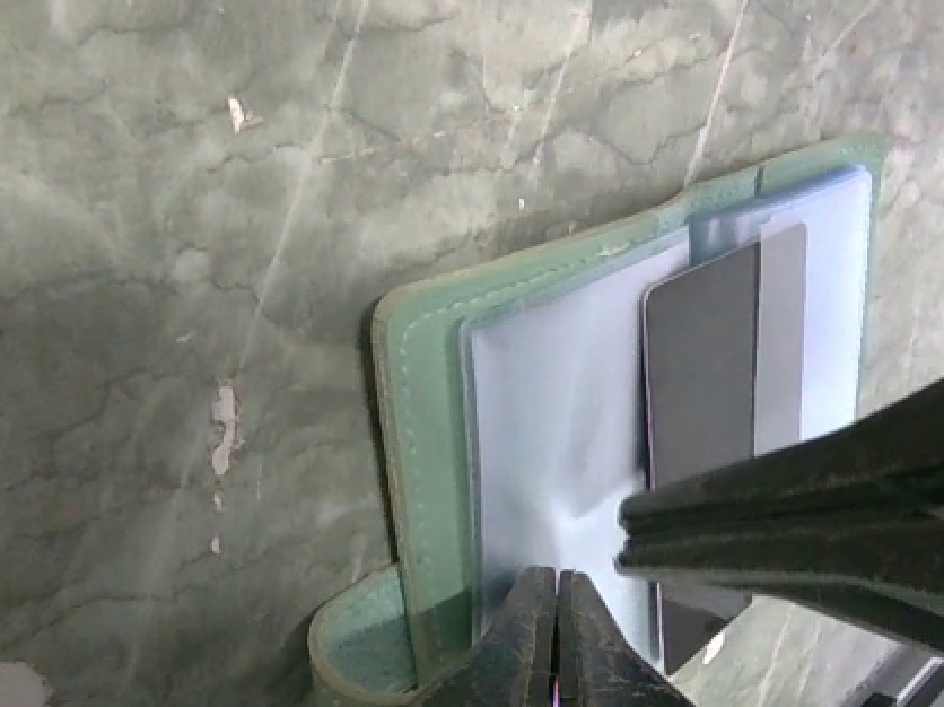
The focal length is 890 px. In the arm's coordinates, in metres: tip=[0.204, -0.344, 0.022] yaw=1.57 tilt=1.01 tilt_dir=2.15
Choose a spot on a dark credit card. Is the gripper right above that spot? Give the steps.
Dark credit card: at (717, 378)
Going straight down, the gripper lands at: (518, 577)
Gap right in the image ≈ 0.053 m
Gap up in the image ≈ 0.025 m
Image right, in the arm's axes = (cos(yaw), sin(yaw)) = (cos(1.57), sin(1.57)) = (0.001, 1.000)
Image up, in the arm's axes = (-sin(yaw), cos(yaw)) = (-1.000, 0.001)
Move = gap right × image right + gap up × image up = 0.053 × (0.001, 1.000) + 0.025 × (-1.000, 0.001) = (-0.025, 0.053) m
Goal = tip + move = (0.204, -0.344) + (-0.025, 0.053) = (0.179, -0.291) m
Distance to move = √((-0.025)² + 0.053²) = 0.059 m
Lined up (within 0.02 m)? 0.059 ≥ 0.02, so no
